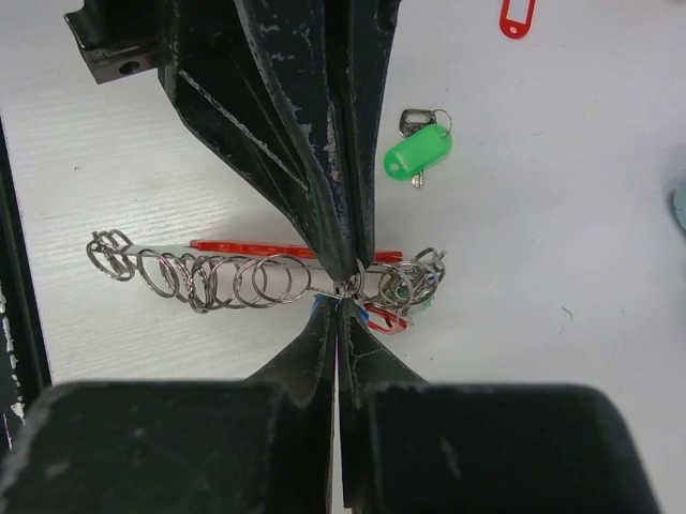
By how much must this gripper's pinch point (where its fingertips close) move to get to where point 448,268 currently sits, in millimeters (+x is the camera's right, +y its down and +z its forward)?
(68, -11, 112)

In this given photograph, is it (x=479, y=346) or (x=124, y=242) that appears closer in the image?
(x=124, y=242)

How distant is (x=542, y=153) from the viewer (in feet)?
0.926

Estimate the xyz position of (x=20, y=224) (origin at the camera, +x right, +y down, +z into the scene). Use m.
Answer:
(-0.177, -0.019, 0.228)

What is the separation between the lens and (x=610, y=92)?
29.7 cm

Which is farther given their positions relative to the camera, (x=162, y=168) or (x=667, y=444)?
(x=667, y=444)

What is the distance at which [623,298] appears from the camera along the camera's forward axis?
27.7cm

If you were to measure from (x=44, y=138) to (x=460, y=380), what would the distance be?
28.1cm

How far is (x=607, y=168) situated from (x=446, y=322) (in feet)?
0.528

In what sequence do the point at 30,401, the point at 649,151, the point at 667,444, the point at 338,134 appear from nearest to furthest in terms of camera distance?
the point at 338,134 < the point at 30,401 < the point at 667,444 < the point at 649,151

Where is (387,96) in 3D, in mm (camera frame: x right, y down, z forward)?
(29, -105, 270)

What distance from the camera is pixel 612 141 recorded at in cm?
29.2

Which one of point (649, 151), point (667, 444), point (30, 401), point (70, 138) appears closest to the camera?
point (30, 401)

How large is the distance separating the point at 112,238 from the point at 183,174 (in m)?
0.054

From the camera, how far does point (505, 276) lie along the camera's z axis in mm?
267

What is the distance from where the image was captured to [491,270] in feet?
0.872

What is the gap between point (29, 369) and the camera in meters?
0.219

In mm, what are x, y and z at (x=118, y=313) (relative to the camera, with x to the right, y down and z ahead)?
(-124, 30, 230)

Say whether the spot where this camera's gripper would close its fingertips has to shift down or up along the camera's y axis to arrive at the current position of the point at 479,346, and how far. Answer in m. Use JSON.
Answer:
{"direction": "down", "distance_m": 0.038}

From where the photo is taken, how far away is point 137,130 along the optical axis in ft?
0.800

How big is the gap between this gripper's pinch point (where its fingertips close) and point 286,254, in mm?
98

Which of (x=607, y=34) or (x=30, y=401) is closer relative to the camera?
(x=30, y=401)

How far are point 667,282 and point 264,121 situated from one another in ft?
0.986

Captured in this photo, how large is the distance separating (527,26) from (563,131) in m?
0.079

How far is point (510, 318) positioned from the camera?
0.865 feet

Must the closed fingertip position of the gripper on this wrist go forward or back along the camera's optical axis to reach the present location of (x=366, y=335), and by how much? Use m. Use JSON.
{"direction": "back", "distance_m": 0.044}

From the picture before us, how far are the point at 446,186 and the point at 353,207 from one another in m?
0.162
